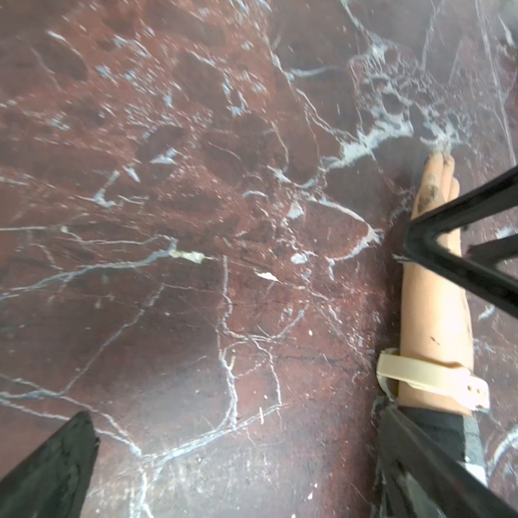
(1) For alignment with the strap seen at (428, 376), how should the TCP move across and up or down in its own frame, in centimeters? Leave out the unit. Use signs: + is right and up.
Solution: [12.5, -6.0]
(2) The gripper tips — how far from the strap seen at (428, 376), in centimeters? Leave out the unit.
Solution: 15.6
